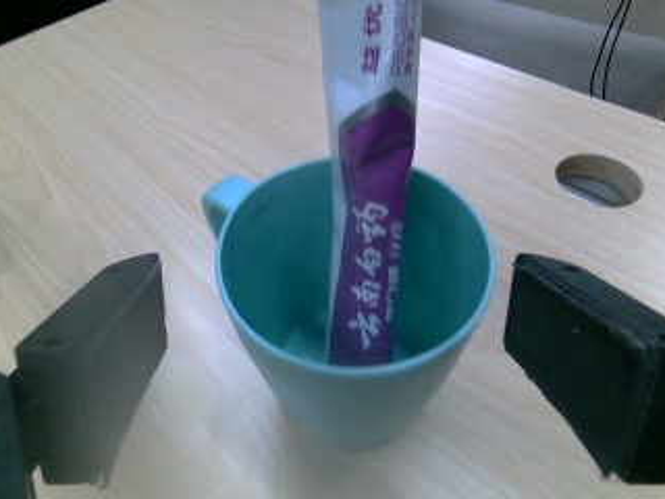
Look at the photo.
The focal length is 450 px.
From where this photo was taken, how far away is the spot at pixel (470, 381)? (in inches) Roughly 9 inches.
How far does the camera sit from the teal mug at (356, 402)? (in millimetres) Depth: 135 millimetres.
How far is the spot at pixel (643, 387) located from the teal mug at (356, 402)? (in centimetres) They're about 8 centimetres apart.
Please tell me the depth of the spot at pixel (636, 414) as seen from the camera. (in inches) Approximately 3 inches.
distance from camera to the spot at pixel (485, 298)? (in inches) Roughly 5 inches from the viewpoint.
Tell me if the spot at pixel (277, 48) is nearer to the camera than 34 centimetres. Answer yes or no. No
